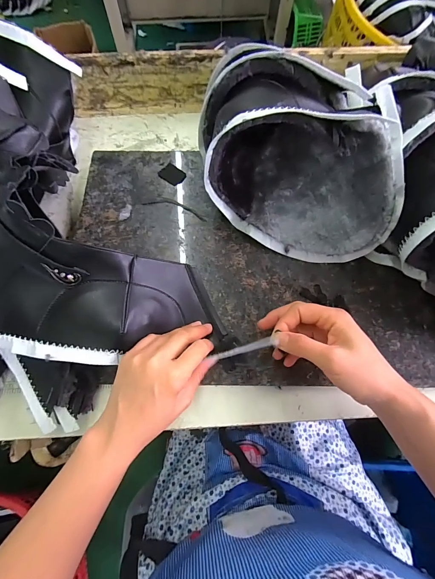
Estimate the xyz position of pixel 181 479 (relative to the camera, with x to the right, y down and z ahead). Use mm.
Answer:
(-54, 291, 451)

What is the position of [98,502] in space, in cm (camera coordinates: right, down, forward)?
(-10.5, 18.9, 26.0)

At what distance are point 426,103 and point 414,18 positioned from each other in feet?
2.802

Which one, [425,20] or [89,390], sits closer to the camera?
[89,390]

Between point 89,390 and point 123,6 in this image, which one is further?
point 123,6

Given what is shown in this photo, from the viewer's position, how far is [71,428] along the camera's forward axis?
1.076 ft

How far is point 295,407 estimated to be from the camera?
0.364 metres

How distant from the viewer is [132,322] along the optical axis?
1.061 feet

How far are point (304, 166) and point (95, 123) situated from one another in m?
0.376

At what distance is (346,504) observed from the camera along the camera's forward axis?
1.288ft

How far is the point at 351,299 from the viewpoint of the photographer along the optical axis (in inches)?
15.08

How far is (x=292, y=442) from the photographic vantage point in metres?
0.455

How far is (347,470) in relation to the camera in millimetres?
442

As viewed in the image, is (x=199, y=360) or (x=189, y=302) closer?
(x=199, y=360)

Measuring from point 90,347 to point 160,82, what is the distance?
454mm

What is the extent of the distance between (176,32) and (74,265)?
2.069 m

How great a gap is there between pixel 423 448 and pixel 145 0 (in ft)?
6.658

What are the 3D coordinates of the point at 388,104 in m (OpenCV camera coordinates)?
(0.180, -0.195, 0.309)

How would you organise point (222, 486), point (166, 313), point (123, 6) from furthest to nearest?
point (123, 6) → point (222, 486) → point (166, 313)

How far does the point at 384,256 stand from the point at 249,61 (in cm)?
29.2

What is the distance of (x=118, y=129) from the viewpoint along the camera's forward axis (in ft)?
1.670

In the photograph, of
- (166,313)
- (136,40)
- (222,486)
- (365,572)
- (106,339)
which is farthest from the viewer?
(136,40)

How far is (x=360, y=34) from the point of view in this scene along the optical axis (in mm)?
931
